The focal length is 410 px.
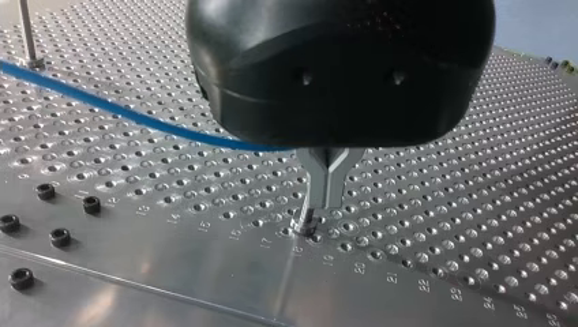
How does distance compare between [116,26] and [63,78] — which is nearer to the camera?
[63,78]

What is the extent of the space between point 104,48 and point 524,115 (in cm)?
49.9

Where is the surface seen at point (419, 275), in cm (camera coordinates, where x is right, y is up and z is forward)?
(7.9, -6.3, 26.2)

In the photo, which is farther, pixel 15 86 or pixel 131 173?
pixel 15 86

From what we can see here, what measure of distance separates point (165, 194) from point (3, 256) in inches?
3.75

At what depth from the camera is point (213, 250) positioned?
24.7 cm

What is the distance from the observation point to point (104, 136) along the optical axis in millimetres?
319

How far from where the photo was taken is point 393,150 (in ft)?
1.255

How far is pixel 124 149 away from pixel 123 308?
141 mm

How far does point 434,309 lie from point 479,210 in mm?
123

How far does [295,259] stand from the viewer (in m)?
0.253

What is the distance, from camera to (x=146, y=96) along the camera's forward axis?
379mm

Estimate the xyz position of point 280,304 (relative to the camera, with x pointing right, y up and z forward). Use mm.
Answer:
(-7, -70, 225)

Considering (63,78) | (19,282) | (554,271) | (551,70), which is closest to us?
(19,282)

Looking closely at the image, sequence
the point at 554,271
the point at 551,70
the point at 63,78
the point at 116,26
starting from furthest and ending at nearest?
the point at 551,70
the point at 116,26
the point at 63,78
the point at 554,271

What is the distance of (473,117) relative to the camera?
479mm

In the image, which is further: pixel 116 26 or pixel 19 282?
pixel 116 26

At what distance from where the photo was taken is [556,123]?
1.692 ft

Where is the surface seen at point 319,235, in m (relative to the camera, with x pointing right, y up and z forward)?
(0.017, -0.039, 0.275)

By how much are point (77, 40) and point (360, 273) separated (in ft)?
1.295

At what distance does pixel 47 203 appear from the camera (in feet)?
0.821

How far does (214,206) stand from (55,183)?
10.1 centimetres

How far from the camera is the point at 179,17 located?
57.8 cm
